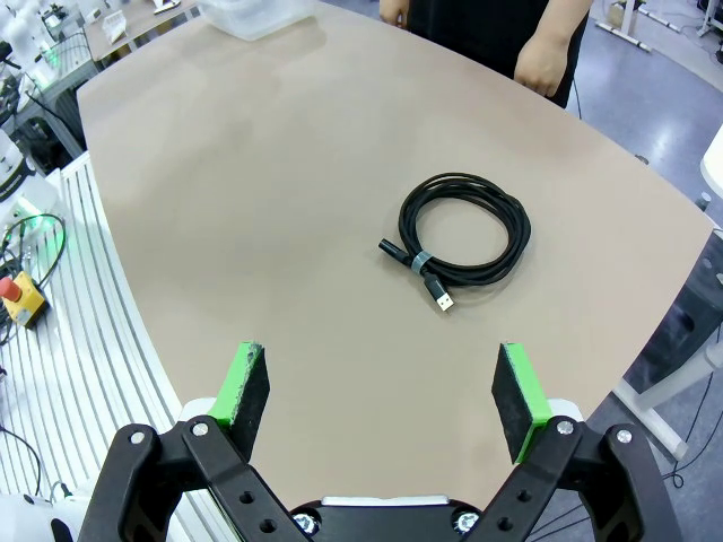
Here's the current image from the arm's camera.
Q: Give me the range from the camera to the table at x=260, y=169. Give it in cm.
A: approximately 49.6 centimeters
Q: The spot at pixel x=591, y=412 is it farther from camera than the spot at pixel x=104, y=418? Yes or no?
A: no
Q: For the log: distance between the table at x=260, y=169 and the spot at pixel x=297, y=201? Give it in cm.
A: approximately 8.4 centimeters
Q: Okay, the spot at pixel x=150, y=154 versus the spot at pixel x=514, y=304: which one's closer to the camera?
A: the spot at pixel x=514, y=304
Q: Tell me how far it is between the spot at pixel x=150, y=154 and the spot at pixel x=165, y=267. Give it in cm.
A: approximately 24.4 centimeters
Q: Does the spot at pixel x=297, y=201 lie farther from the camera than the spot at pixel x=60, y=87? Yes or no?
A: no
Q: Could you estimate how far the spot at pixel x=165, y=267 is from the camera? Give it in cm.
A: approximately 43.7 centimeters
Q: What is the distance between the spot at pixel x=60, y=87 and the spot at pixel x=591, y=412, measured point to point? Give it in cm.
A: approximately 217.4 centimeters
